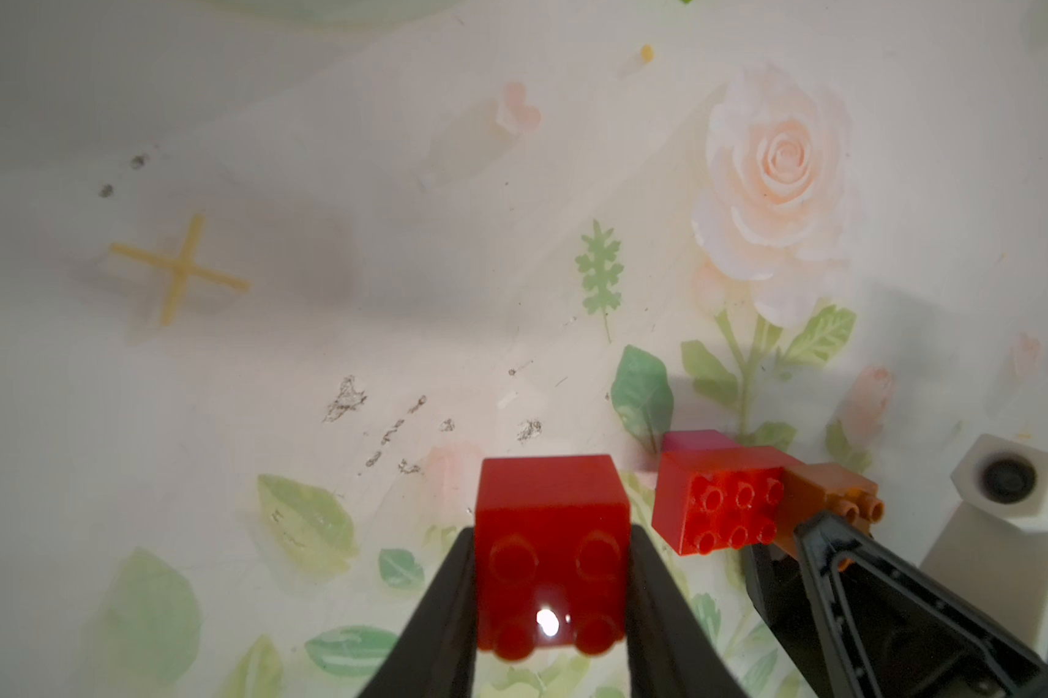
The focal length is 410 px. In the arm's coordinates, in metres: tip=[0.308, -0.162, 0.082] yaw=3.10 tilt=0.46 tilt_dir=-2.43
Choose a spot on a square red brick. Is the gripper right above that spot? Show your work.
Square red brick: pixel (550, 498)
Where the gripper would land: (556, 552)
Gap right in the image ≈ -0.005 m
Gap up in the image ≈ 0.020 m
Image right, in the arm's axes = (cos(yaw), sin(yaw)) = (cos(3.10), sin(3.10)) = (-0.999, 0.042)
Image up, in the arm's axes = (-sin(yaw), cos(yaw)) = (-0.042, -0.999)
Move = gap right * image right + gap up * image up = -0.005 * (-0.999, 0.042) + 0.020 * (-0.042, -0.999) = (0.004, -0.020) m
New position = tip + move = (0.308, -0.162) + (0.004, -0.020) = (0.312, -0.182) m
Distance to move = sqrt(0.004^2 + (-0.020)^2) = 0.02040 m
Lined up (within 0.02 m)? 0.02040 >= 0.02, so no
